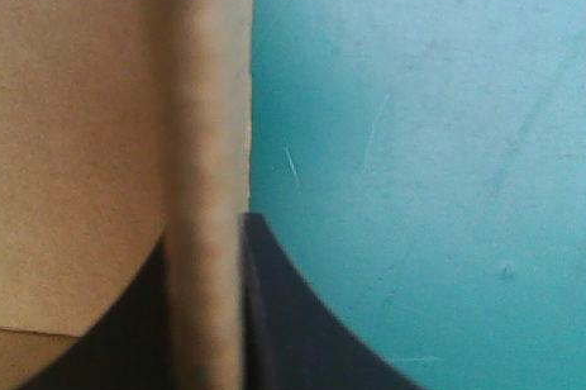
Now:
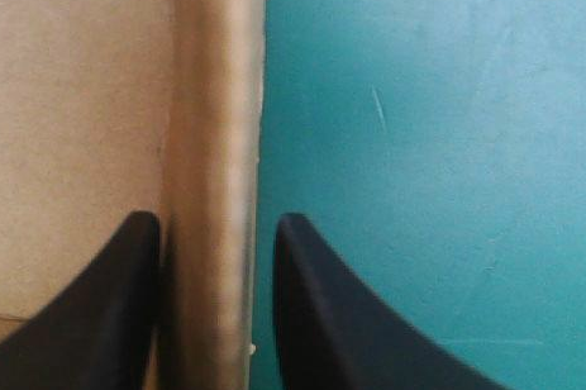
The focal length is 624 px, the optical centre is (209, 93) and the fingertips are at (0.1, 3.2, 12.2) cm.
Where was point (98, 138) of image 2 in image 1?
[85, 173]
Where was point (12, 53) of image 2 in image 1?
out of view
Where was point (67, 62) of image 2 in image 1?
[48, 101]
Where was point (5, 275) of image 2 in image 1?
[5, 294]
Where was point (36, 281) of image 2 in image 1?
[35, 299]
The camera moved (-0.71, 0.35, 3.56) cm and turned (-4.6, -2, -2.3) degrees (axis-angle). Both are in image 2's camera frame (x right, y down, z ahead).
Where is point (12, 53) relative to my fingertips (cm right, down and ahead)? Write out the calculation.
Same point in image 1: out of view, so can't triangulate
Depth ≈ 17.0 cm
Right of the camera = (x - centre x) * depth / focal length = (12 - 209) * 17.0 / 624 = -5.4 cm
Down from the camera = (y - centre y) * depth / focal length = (53 - 93) * 17.0 / 624 = -1.1 cm
From the fingertips = (right, down, depth) - fingertips = (-5.4, -1.1, 17.0) - (0.1, 3.2, 12.2) = (-5.5, -4.3, 4.8) cm
Would the fingertips close on that exact spot? no
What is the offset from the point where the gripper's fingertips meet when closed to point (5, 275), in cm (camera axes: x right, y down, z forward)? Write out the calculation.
Same point in image 1: (5, 294)
Lens distortion: too large to triangulate
Depth ≈ 18.7 cm
Right of the camera = (x - centre x) * depth / focal length = (5 - 209) * 18.7 / 624 = -6.1 cm
Down from the camera = (y - centre y) * depth / focal length = (275 - 93) * 18.7 / 624 = 5.5 cm
From the fingertips = (right, down, depth) - fingertips = (-6.1, 5.5, 18.7) - (0.1, 3.2, 12.2) = (-6.2, 2.3, 6.5) cm
Would the fingertips close on that exact spot? no
